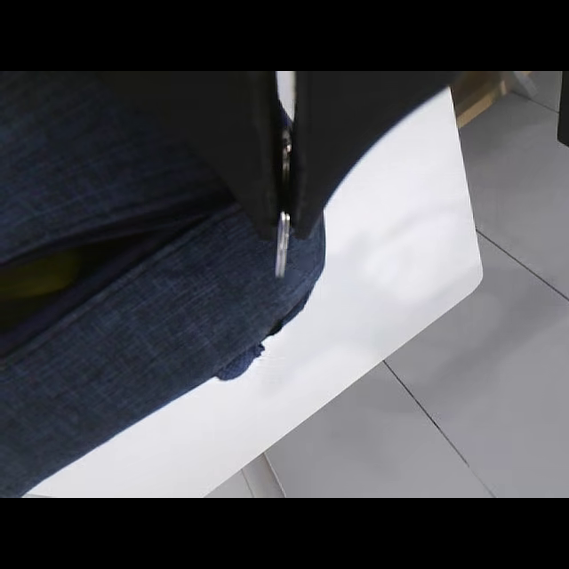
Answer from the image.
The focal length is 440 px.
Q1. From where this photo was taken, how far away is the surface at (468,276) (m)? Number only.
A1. 0.652

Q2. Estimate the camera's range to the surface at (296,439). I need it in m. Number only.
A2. 1.207

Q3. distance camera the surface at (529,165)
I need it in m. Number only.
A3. 1.225

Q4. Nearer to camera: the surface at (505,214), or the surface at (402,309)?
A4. surface at (402,309)

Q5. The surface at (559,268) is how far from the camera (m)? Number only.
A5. 1.057

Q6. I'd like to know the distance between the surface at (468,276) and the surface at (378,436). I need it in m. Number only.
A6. 0.584

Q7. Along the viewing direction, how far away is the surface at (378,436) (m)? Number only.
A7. 1.095

